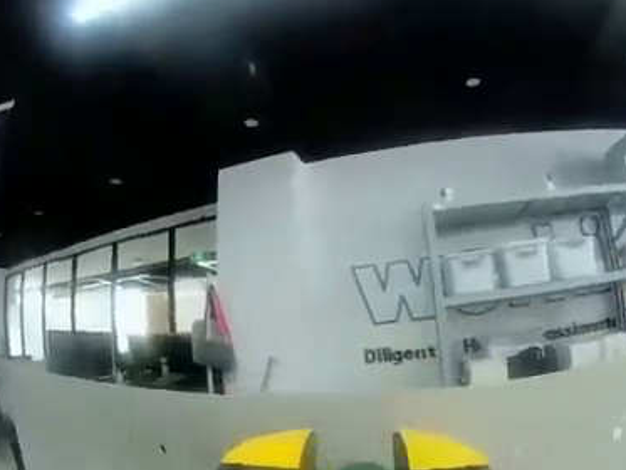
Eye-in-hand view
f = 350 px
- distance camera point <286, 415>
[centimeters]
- Depth: 16.2 centimeters.
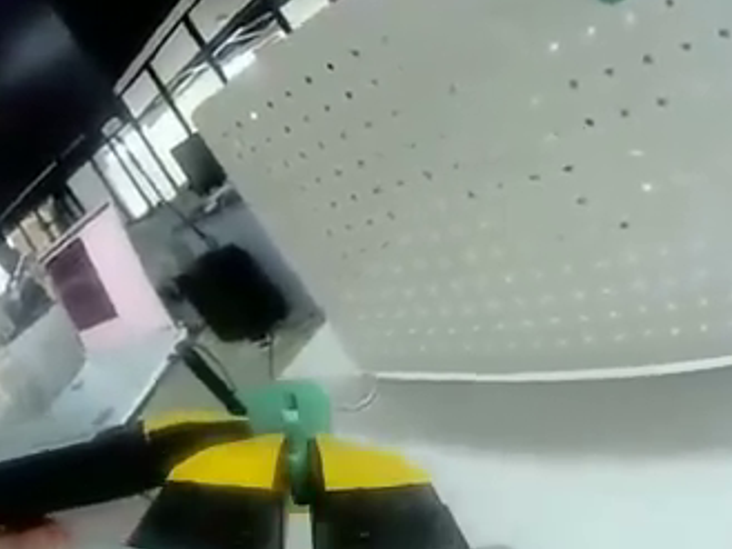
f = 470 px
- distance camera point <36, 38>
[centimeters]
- Depth: 45.1 centimeters.
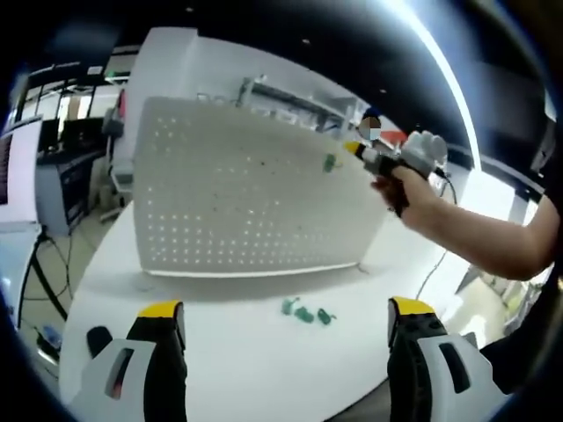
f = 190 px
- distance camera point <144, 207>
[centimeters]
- Depth: 28.5 centimeters.
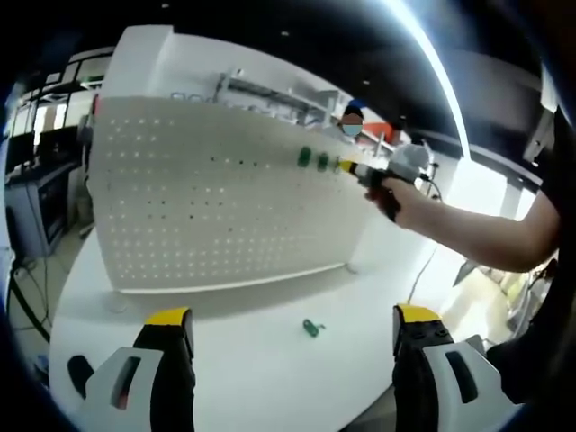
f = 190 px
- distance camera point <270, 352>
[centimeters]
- Depth: 28.6 centimeters.
